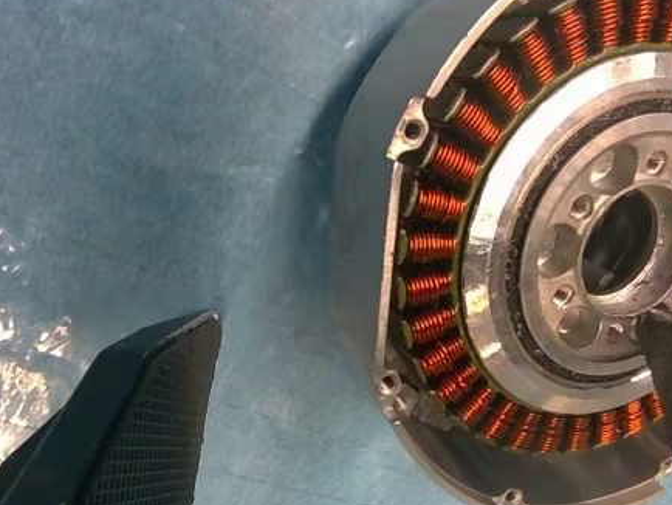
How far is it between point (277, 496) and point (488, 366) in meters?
0.059

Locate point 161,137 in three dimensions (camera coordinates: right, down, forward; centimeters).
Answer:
(-2.8, -1.9, 10.2)

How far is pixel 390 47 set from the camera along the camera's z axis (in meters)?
0.103

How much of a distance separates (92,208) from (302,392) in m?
0.054

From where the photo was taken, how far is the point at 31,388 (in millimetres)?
108

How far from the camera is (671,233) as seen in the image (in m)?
0.108

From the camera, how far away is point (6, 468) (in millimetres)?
62

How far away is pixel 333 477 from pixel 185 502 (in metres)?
0.058

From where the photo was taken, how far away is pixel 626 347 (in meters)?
0.111

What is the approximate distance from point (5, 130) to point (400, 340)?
6.9 centimetres

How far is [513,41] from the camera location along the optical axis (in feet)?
0.298

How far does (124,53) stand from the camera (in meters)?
0.096

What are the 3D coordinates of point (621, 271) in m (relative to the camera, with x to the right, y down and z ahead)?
(0.054, 0.004, 0.113)

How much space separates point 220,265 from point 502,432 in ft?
0.194

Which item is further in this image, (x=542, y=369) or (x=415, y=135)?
(x=542, y=369)

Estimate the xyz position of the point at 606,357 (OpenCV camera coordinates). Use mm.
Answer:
(50, 19, 110)

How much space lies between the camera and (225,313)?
0.114 m

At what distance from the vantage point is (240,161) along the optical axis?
107 mm
